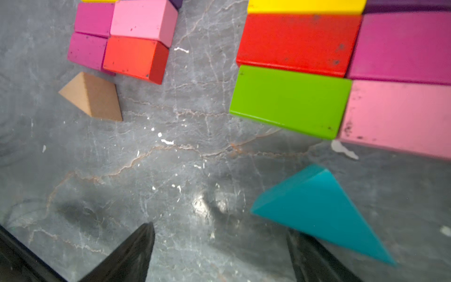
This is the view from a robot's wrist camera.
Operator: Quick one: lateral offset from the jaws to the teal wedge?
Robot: 0.042 m right
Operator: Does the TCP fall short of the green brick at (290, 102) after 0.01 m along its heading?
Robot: Yes
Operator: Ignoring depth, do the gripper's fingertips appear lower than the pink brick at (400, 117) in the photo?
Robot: Yes
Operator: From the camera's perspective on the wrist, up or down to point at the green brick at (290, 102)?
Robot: Up
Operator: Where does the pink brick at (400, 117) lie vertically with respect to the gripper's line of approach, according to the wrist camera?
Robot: 0.064 m up
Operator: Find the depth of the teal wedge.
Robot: ~0.070 m
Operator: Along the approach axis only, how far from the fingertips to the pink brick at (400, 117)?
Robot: ~0.007 m
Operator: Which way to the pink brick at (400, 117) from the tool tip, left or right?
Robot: Right
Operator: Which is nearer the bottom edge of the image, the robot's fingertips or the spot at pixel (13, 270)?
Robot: The spot at pixel (13, 270)
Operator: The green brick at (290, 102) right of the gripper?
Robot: Yes
